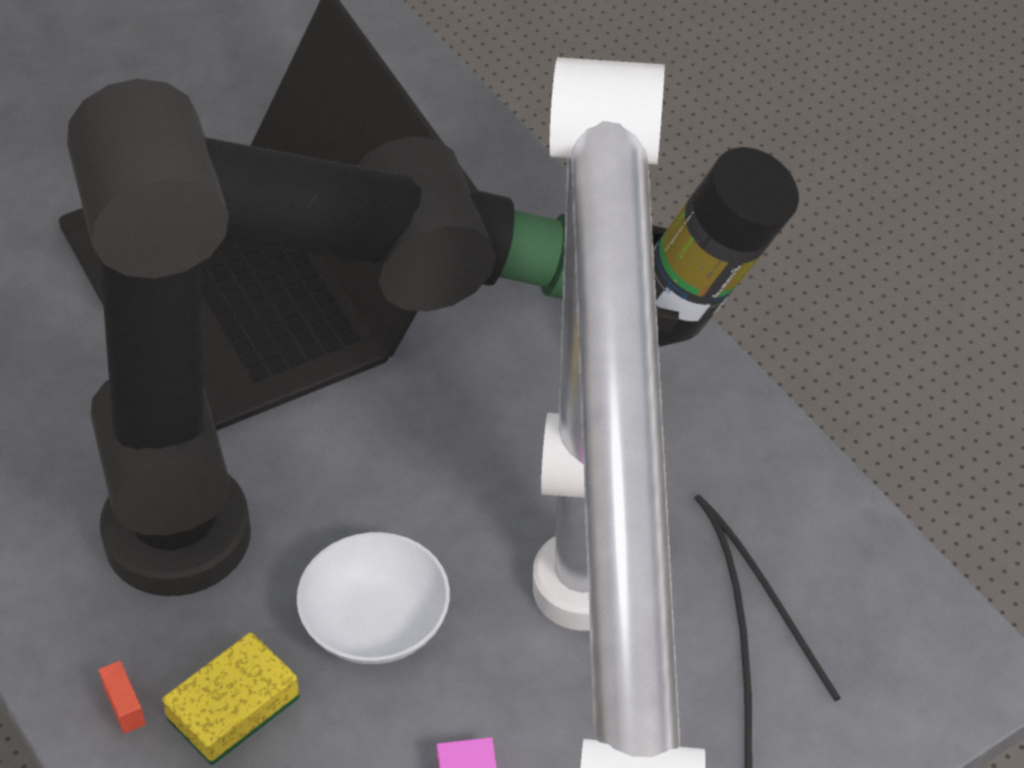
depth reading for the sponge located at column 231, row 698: 1.75 m
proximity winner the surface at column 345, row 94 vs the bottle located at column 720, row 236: the bottle located at column 720, row 236
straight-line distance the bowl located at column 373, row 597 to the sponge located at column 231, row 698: 0.17 m
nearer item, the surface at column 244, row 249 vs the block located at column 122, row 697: the block located at column 122, row 697
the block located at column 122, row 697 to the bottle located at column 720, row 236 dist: 0.62 m
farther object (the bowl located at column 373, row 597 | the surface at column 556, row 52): the surface at column 556, row 52
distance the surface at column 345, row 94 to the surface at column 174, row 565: 0.51 m
